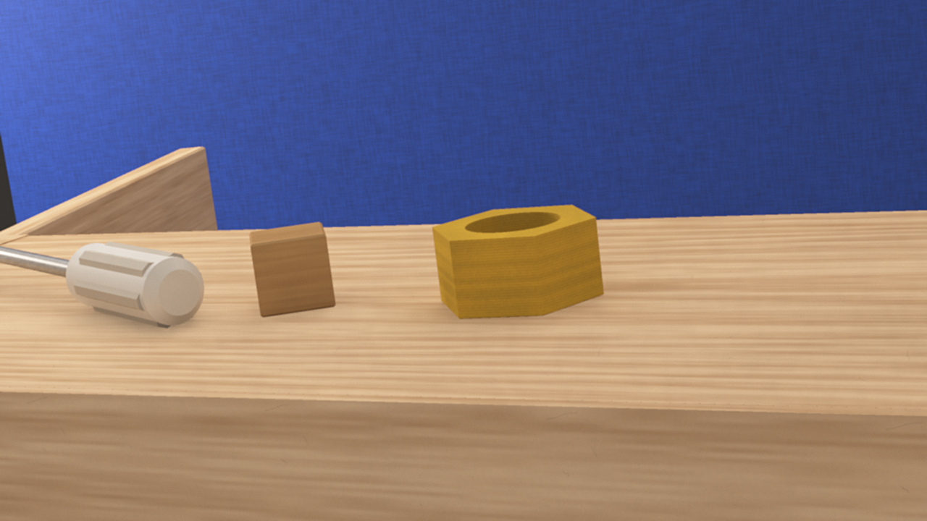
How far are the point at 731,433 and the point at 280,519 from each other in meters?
0.110

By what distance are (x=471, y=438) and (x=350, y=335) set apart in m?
0.077

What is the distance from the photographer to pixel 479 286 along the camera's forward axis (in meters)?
0.409

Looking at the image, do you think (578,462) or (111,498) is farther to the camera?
(111,498)

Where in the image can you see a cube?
[292,269]

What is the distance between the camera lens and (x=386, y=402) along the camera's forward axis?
349 millimetres

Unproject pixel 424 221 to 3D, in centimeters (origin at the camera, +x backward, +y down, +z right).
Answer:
(-117.4, -2.8, -2.8)

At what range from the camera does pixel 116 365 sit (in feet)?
1.341

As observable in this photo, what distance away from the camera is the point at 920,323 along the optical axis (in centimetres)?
35.8

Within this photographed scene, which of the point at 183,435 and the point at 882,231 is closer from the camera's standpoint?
the point at 183,435

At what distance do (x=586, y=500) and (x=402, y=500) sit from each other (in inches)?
1.71

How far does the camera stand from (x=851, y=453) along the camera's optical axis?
306 mm

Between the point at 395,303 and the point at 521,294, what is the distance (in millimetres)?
46

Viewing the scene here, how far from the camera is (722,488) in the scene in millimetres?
320

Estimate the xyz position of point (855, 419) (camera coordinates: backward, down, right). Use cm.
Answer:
(-30.4, 3.0, 7.3)

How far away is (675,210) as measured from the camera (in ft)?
3.669

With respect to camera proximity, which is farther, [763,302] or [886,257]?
[886,257]

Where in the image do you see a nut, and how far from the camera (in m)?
(518, 262), 0.404 m

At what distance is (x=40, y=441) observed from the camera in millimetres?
395
